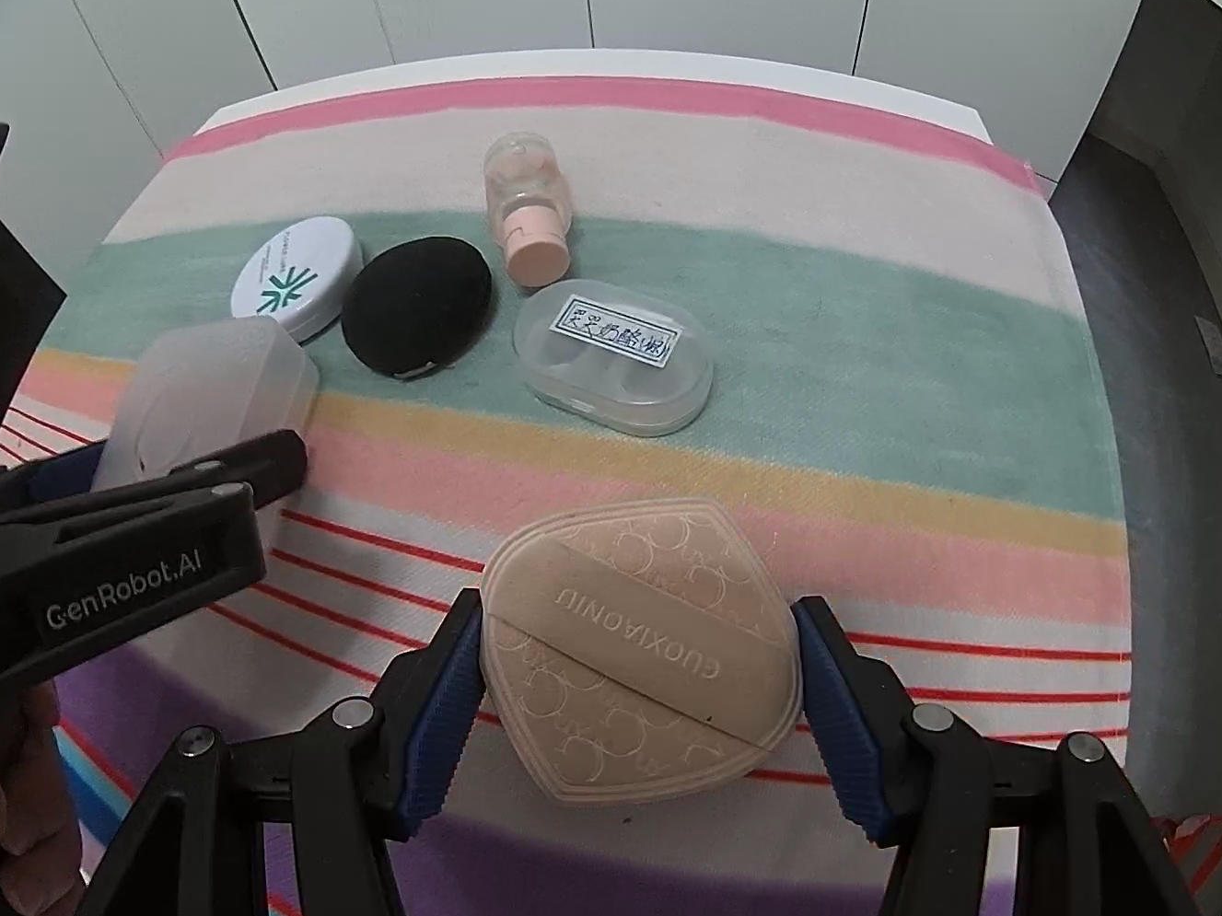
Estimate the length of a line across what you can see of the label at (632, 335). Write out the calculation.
Physical size ~ 3.3 cm
Edges: (560, 311), (672, 349)
Size in pixels = sqrt((672 - 560)**2 + (349 - 311)**2) = 118 px
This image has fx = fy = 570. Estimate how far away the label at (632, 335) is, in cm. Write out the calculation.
Depth = focal length * physical size / size in pixels = 570 * 3.3 / 118 = 15.9 cm
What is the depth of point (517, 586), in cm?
10.8
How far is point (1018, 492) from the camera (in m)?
0.14
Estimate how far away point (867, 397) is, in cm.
15.7
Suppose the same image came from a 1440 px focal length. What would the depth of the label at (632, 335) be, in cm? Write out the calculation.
Depth = focal length * physical size / size in pixels = 1440 * 3.3 / 118 = 40.3 cm
